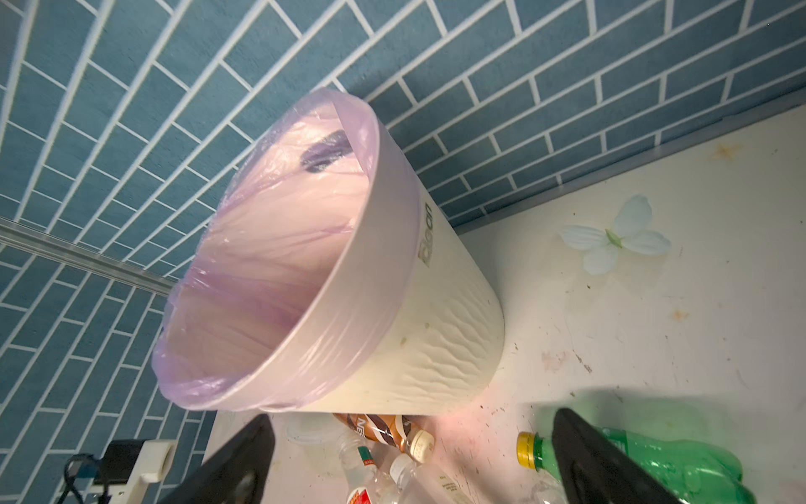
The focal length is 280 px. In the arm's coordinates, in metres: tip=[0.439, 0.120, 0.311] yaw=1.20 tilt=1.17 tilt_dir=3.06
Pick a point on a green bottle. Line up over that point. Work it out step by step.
Green bottle: at (698, 469)
Spot straight below the gripper: (568, 460)
Offset right in the picture: about 0.096 m
Offset up in the picture: about -0.011 m
Picture right, in the arm's axes = (cos(yaw), sin(yaw)) = (cos(1.20), sin(1.20)) = (0.362, 0.932)
Picture up, in the arm's axes = (-sin(yaw), cos(yaw)) = (-0.932, 0.362)
Move = offset right * picture right + offset up * picture up = 0.096 * (0.362, 0.932) + (-0.011) * (-0.932, 0.362) = (0.045, 0.085) m
Target = tip + move = (0.439, 0.120) + (0.045, 0.085) = (0.484, 0.205) m
Length of the move = sqrt(0.045^2 + 0.085^2) = 0.096 m
Lined up before the move (within 0.02 m)? 0.096 >= 0.02, so no
